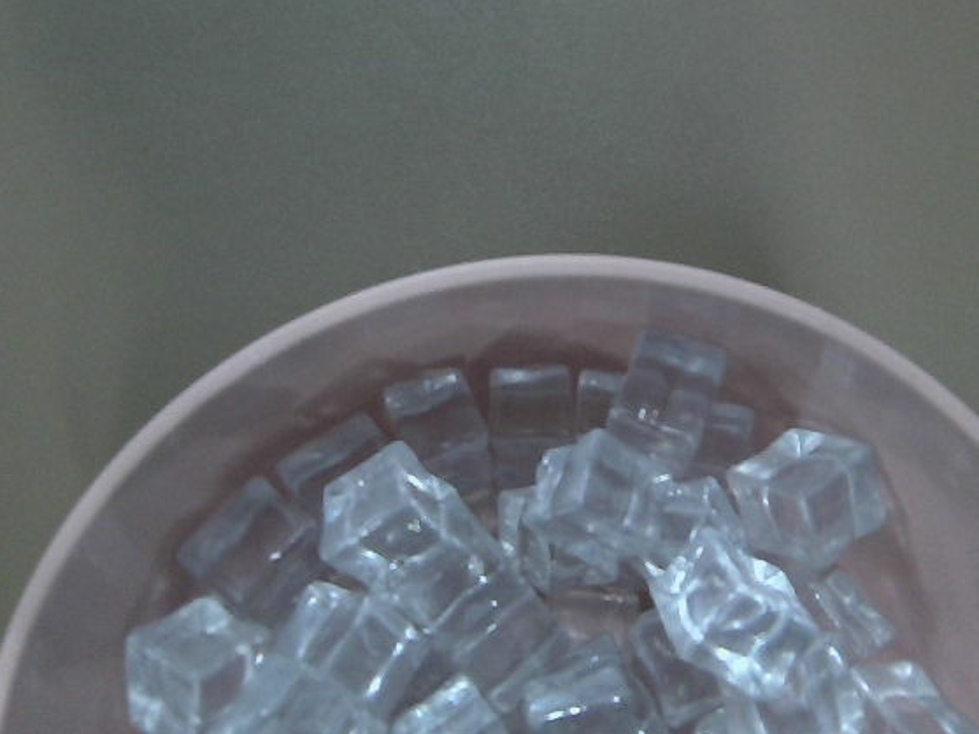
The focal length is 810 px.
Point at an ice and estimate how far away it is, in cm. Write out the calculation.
Location: (190, 659)
Endpoints: (131, 630), (231, 699)
Apparent size = sqrt((231 - 131)^2 + (699 - 630)^2) = 121 px
Physical size ≈ 2.6 cm
Distance = focal length * physical size / apparent size = 810 * 2.6 / 121 = 17.4 cm
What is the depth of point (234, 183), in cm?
23.1
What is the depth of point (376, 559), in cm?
17.7
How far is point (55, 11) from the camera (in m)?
0.23
